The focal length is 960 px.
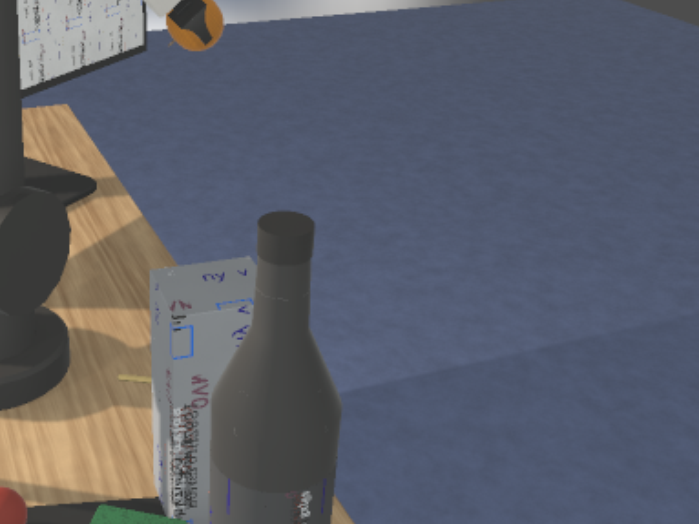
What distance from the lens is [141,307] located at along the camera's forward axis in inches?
38.36

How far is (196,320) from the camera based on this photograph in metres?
0.611

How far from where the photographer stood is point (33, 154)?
1300mm

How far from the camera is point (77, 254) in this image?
1.060m

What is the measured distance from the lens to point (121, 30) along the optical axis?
1.286 metres

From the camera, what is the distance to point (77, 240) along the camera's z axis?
109.1 centimetres

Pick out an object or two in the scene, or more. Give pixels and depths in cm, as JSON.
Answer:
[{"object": "bottle", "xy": [272, 464], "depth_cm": 52.8}]
